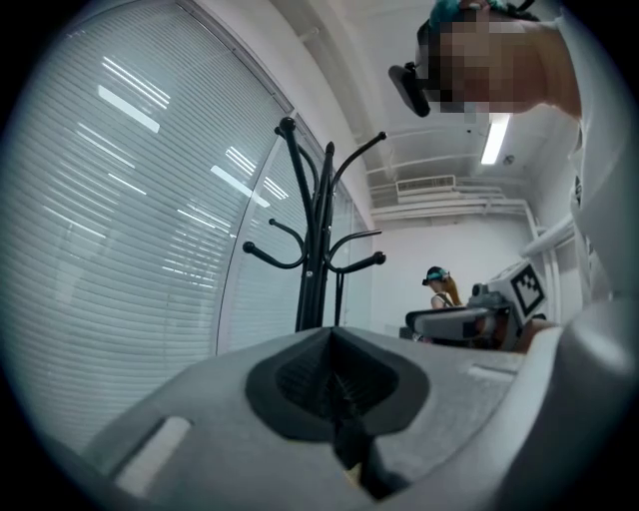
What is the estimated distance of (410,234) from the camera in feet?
8.114

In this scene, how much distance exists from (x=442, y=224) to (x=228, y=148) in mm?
3136

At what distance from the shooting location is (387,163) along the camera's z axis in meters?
2.170

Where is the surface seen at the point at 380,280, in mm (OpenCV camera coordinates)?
(974, 429, 2371)

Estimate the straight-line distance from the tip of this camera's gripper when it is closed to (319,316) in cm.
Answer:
19.7

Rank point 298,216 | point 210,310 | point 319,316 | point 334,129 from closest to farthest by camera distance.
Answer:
point 319,316, point 210,310, point 298,216, point 334,129

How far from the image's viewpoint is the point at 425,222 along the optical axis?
2.427 metres

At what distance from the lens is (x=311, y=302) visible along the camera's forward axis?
290 mm

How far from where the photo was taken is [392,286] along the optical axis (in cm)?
225.9

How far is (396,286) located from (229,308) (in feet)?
7.715

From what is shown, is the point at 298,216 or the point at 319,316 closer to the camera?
the point at 319,316

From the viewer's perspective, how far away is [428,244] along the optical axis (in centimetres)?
227.2

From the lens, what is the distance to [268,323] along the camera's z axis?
634 mm

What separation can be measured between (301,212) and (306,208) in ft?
2.116

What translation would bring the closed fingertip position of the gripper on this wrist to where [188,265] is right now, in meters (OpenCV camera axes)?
(-0.434, -0.018, 0.278)

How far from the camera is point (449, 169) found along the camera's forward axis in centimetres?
192.3

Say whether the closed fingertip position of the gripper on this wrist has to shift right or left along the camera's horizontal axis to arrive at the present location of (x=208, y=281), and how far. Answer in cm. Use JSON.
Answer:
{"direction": "left", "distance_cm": 39.7}

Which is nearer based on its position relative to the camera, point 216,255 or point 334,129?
point 216,255

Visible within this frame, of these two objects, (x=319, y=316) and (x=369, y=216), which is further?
(x=369, y=216)

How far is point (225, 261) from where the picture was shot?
500 millimetres

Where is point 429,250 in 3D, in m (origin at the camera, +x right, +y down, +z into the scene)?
(1.823, -0.085, 2.230)

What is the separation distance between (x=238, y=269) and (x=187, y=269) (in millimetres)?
184

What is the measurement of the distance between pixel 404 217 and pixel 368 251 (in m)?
0.919

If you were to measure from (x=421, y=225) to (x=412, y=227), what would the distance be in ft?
0.566

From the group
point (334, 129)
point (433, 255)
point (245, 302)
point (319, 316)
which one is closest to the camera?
point (319, 316)

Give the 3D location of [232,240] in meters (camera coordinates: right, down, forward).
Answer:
(-0.344, -0.058, 0.527)

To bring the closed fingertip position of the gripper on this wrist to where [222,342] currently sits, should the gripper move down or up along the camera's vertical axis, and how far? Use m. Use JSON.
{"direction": "down", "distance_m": 0.267}
